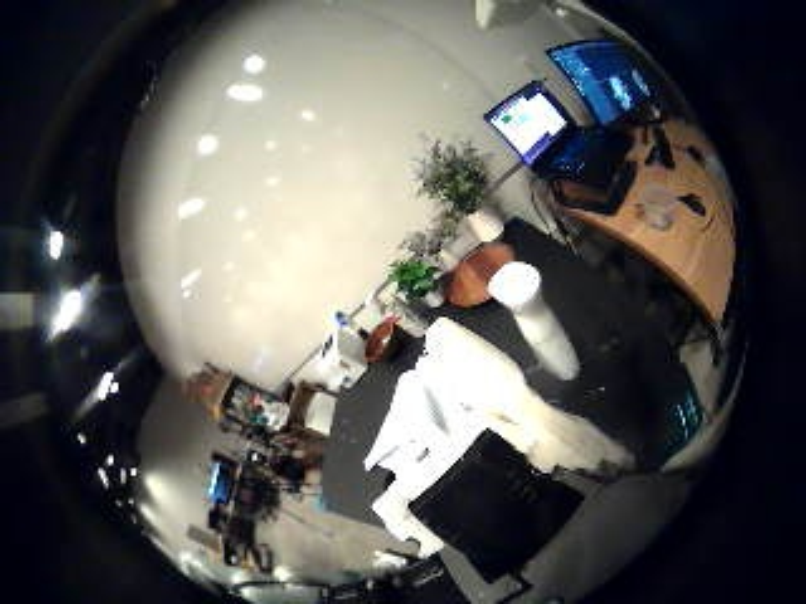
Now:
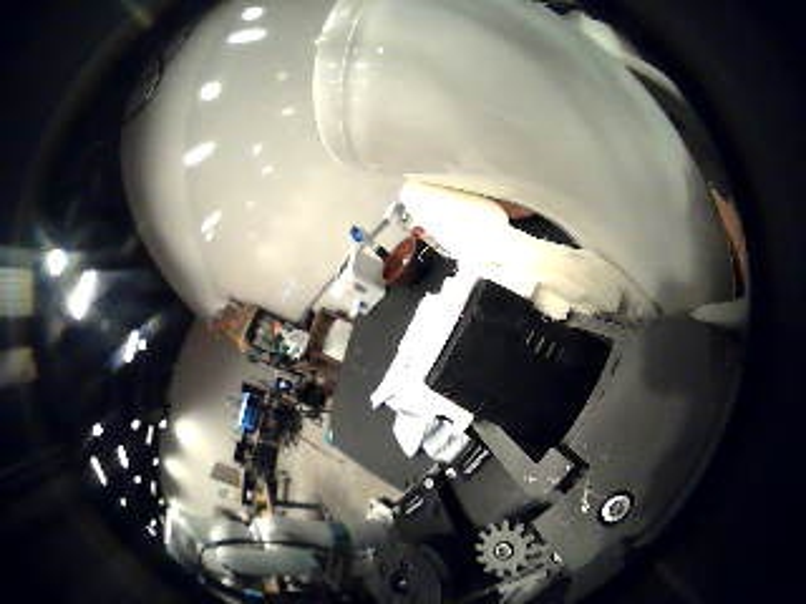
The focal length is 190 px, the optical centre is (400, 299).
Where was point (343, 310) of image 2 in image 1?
[321, 383]
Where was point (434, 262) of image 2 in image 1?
[409, 342]
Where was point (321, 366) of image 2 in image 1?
[302, 438]
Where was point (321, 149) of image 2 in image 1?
[309, 241]
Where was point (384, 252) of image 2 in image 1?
[364, 333]
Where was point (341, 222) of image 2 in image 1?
[321, 300]
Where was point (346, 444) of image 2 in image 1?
[342, 505]
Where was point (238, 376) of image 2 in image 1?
[207, 444]
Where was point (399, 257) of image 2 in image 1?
[378, 338]
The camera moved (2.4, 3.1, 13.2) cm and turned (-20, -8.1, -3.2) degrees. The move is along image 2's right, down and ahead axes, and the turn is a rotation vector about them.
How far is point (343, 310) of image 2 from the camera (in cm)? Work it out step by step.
In image 1: (321, 383)
Lens distortion: too large to triangulate
Depth ≈ 170.6 cm
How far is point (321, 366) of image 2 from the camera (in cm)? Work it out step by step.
In image 1: (302, 438)
Lens distortion: too large to triangulate
Depth ≈ 147.4 cm
